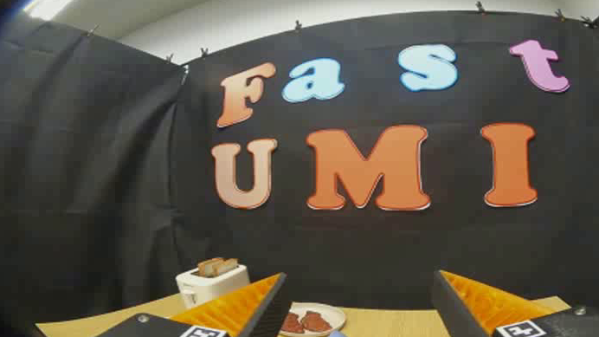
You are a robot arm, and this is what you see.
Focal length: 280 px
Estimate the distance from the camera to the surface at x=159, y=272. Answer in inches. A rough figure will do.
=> 39 inches
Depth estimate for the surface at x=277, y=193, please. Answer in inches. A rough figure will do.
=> 35 inches
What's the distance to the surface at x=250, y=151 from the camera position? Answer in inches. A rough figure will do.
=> 38 inches
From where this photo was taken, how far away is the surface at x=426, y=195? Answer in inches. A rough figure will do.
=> 27 inches
